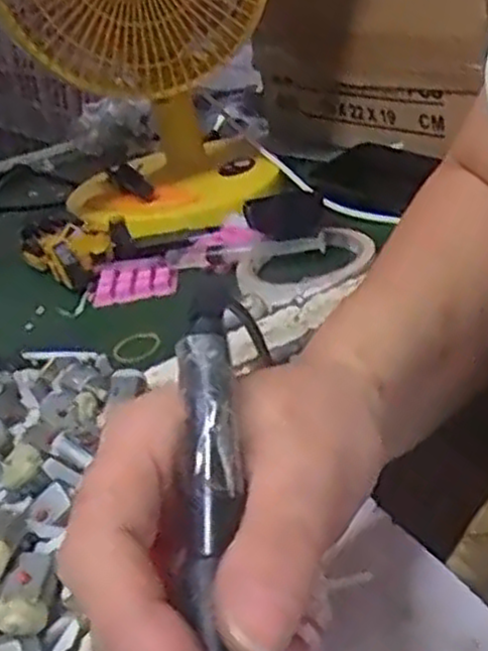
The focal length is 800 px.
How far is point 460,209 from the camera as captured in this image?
380 millimetres

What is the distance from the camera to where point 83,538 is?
7.56 inches

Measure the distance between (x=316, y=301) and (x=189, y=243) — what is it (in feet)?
0.50

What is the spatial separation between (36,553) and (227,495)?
14.7cm

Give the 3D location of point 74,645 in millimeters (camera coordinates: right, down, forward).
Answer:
(-62, 117, 309)

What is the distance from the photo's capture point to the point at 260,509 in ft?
0.65

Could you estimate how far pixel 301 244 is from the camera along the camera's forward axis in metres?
0.57

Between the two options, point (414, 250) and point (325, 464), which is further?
point (414, 250)

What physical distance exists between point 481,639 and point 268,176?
0.48 m

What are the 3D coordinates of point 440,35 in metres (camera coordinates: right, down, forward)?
(0.153, -0.227, 0.605)

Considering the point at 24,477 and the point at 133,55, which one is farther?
the point at 133,55

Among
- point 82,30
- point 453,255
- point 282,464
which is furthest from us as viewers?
point 82,30

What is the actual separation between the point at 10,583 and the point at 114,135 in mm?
670

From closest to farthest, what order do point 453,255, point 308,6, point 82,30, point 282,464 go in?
point 282,464, point 453,255, point 82,30, point 308,6

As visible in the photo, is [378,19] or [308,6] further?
[308,6]

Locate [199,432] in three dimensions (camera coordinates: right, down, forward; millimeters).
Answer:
(-12, 28, 217)

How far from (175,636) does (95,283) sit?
1.432 ft

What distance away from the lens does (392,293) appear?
1.025 ft

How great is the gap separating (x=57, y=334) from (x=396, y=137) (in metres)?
0.34

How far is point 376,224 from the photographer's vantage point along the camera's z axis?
0.57m

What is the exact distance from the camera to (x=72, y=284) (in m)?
0.60

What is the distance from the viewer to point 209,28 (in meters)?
0.62

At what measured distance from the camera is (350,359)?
26.9cm
